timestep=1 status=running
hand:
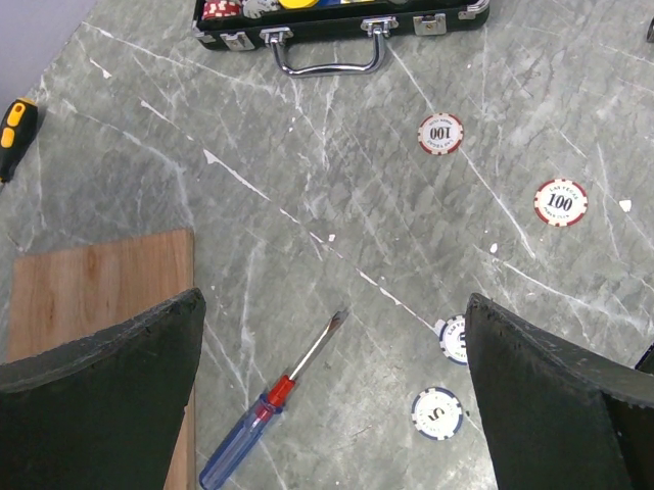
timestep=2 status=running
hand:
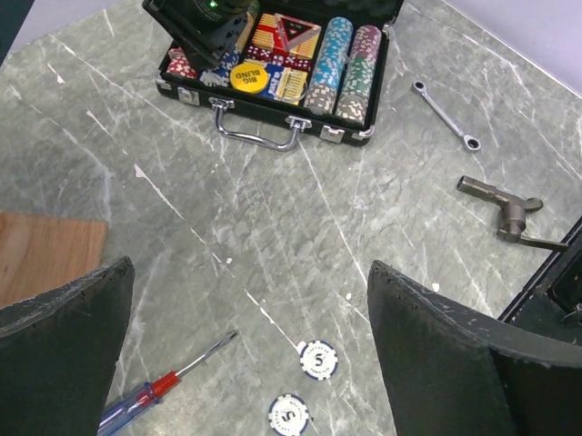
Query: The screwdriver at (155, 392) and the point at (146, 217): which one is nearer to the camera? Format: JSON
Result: {"result": "screwdriver at (155, 392)"}
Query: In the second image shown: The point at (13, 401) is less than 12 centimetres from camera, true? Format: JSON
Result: {"result": true}
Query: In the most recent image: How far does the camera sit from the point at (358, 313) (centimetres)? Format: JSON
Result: {"result_cm": 45}
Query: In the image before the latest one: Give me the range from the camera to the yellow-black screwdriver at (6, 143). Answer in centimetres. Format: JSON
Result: {"result_cm": 54}
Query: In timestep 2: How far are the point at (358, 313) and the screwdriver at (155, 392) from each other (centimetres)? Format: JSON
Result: {"result_cm": 23}
